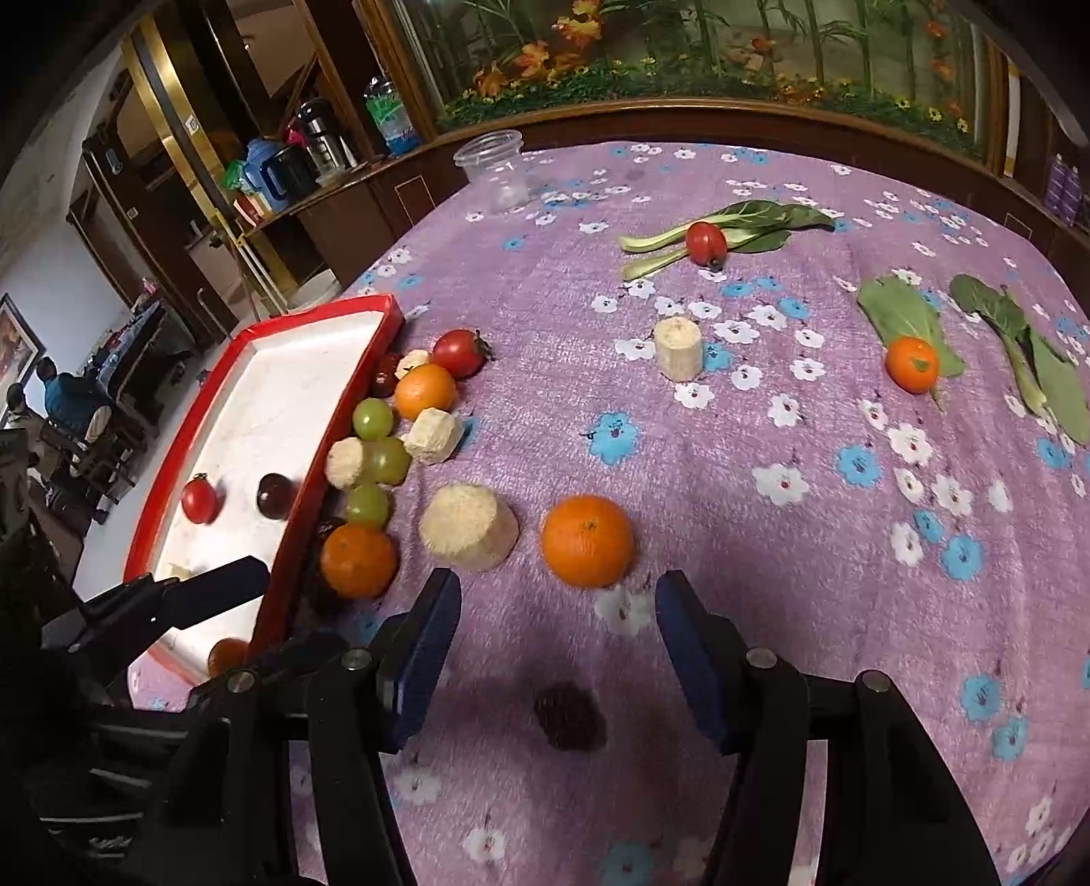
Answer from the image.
The distance between the lens and the orange @ (x=588, y=540) is 14.9 centimeters.
Side to side, the width of the orange @ (x=588, y=540) is about 3.7 centimeters.
From the viewpoint of this photo, the small dark fruit @ (x=569, y=716) is 13.8 centimeters away.
